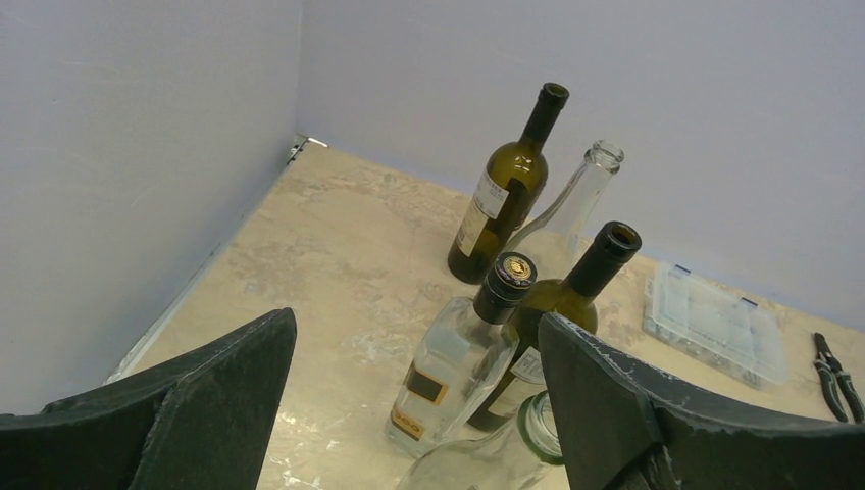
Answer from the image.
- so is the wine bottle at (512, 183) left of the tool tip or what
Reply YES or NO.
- NO
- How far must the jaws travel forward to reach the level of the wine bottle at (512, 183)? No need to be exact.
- approximately 32 cm
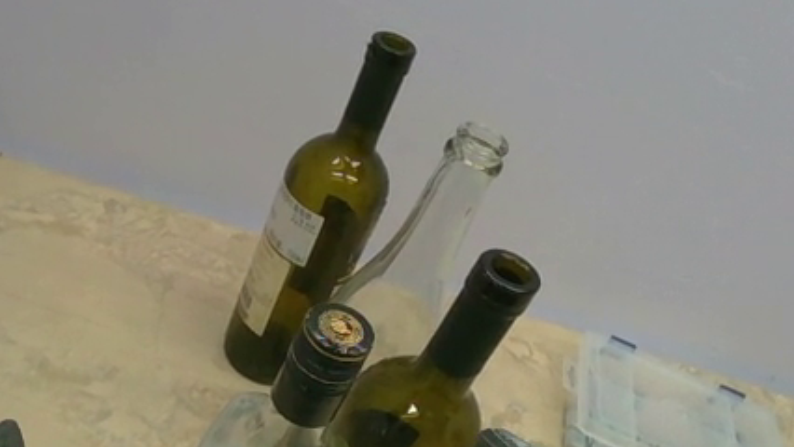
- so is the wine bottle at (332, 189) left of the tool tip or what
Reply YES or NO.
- NO
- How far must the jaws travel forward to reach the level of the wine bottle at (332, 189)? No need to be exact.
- approximately 34 cm
